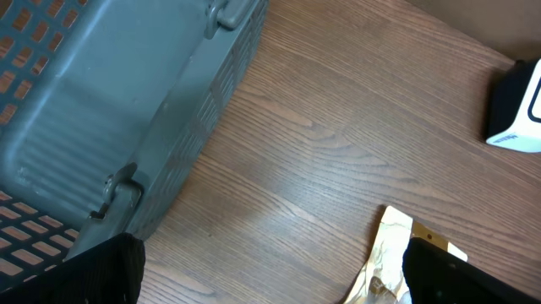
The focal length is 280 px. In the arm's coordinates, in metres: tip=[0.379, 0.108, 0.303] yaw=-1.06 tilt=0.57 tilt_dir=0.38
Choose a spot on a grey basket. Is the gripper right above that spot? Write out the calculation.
Grey basket: pixel (101, 100)
Going straight down, the gripper lands at: (253, 198)
Offset right in the image ≈ -0.223 m
Offset up in the image ≈ 0.138 m
Image right, in the arm's axes = (cos(yaw), sin(yaw)) = (cos(-1.06), sin(-1.06)) = (0.489, -0.872)
Image up, in the arm's axes = (-sin(yaw), cos(yaw)) = (0.872, 0.489)
Move = offset right × image right + offset up × image up = -0.223 × (0.489, -0.872) + 0.138 × (0.872, 0.489) = (0.011, 0.262) m
New position = tip + move = (0.379, 0.108) + (0.011, 0.262) = (0.390, 0.370) m
Distance to move = √(0.011² + 0.262²) = 0.262 m
Lined up (within 0.02 m)? 0.262 ≥ 0.02, so no
